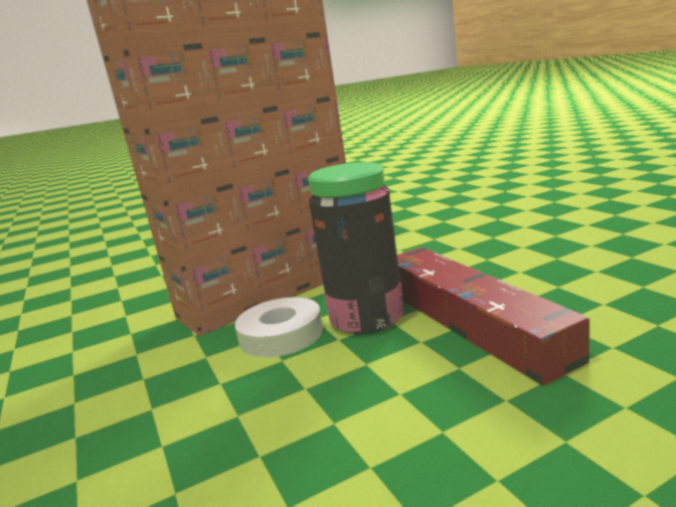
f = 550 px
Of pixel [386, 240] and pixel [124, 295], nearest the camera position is pixel [386, 240].
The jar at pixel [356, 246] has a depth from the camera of 42.4cm.
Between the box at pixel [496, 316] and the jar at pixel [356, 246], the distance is 11.8cm.
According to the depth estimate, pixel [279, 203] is 52.5cm from the camera.
